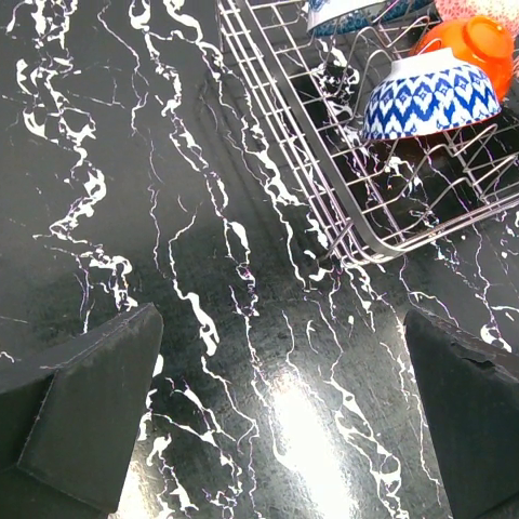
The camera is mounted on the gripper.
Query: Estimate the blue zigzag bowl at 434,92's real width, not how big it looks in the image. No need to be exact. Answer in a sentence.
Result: The blue zigzag bowl at 434,92 is roughly 10 centimetres across.
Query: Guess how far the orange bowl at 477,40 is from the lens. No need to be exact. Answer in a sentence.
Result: Relative to the camera, the orange bowl at 477,40 sits at a depth of 39 centimetres.
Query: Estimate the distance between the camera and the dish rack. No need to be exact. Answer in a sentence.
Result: The dish rack is at a depth of 42 centimetres.
